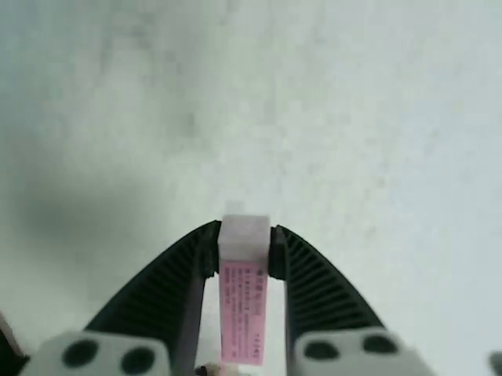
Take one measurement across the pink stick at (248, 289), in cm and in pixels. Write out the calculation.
True size ≈ 1.8 cm
Edges: (218, 288), (267, 291)
Size in the image = √((267 − 218)² + (291 − 288)²) = 49 px
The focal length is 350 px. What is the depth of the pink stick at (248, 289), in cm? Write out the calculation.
Depth = focal length × true size / size in the image = 350 × 1.8 / 49 = 12.9 cm
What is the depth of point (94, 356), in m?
0.072
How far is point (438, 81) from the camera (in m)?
0.189
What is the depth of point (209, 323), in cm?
25.1
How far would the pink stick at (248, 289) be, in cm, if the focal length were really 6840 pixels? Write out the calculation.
Depth = focal length × true size / size in the image = 6840 × 1.8 / 49 = 251.3 cm
